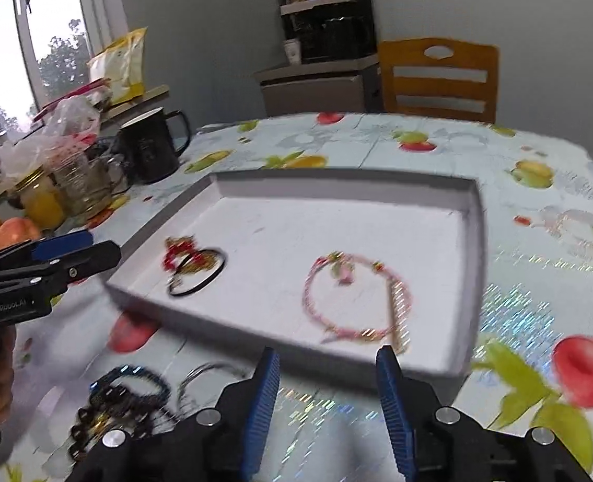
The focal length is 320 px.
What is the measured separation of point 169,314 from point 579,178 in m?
0.482

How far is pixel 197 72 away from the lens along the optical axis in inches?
48.65

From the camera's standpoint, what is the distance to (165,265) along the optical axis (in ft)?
0.946

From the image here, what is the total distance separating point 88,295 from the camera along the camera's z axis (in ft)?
0.971

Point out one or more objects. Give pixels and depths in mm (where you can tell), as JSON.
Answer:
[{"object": "pink bead bracelet", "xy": [355, 302]}, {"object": "black mug", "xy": [151, 150], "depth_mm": 487}, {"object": "black cord bracelet", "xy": [198, 276]}, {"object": "shallow white tray", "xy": [474, 271]}, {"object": "pearl strand", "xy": [399, 312]}]

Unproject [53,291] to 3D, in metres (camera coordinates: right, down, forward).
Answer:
(-0.139, 0.023, 0.143)

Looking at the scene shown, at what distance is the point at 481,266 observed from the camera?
0.550 ft

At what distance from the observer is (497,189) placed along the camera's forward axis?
0.296 meters

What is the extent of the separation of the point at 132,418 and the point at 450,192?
30.1 cm

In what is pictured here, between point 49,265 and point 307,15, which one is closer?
point 49,265

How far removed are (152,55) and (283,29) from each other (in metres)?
0.601

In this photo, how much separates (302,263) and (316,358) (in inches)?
4.36

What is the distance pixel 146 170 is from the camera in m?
0.504

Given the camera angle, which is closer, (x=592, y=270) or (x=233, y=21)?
(x=592, y=270)

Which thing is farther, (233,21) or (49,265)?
(233,21)

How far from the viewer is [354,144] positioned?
0.456m

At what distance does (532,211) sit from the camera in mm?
255

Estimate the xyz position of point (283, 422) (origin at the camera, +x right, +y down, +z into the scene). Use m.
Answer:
(-0.009, 0.097, 0.154)
